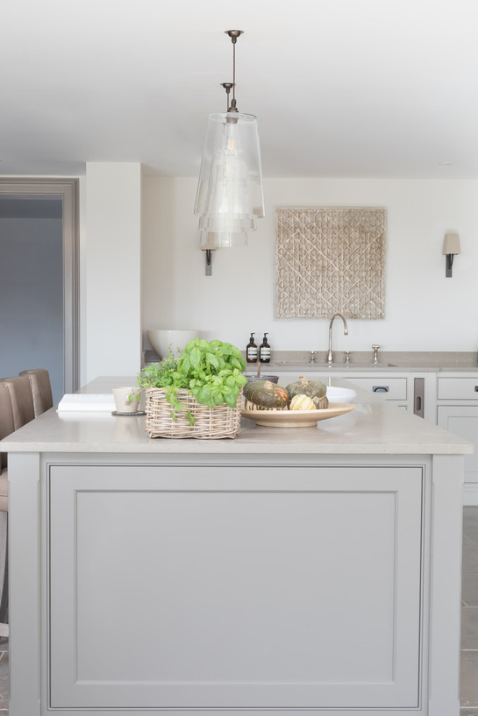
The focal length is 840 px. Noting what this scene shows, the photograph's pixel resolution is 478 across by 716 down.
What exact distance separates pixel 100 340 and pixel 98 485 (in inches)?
136

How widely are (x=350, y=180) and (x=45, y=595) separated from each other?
4613 mm

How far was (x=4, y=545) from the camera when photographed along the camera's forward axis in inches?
118

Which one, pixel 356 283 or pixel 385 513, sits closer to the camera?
pixel 385 513

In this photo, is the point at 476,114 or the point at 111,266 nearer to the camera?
the point at 476,114

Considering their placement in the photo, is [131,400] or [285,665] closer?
[285,665]

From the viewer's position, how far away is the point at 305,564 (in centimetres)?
233

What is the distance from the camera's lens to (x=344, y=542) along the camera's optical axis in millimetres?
2328

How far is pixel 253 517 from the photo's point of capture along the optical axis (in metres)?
2.32

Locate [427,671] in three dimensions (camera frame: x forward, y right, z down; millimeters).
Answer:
(2321, 525, 874)

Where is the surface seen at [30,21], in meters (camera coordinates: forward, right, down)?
(3.06, -0.76, -1.22)

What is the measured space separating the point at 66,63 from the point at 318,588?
2397mm

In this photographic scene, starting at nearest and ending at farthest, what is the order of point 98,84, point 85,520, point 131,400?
point 85,520, point 131,400, point 98,84

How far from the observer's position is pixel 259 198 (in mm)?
3140

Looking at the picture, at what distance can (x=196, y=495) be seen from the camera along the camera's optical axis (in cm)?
231

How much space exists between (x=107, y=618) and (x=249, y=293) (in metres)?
4.16

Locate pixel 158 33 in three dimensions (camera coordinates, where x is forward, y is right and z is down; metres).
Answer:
(3.15, -0.30, -1.21)

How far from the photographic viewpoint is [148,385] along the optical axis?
7.71 feet

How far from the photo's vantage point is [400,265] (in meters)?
6.26

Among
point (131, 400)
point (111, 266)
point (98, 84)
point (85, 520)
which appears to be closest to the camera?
point (85, 520)

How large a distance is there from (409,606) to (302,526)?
1.21ft

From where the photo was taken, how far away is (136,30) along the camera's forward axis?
3122mm

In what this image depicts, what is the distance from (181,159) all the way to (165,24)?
244cm
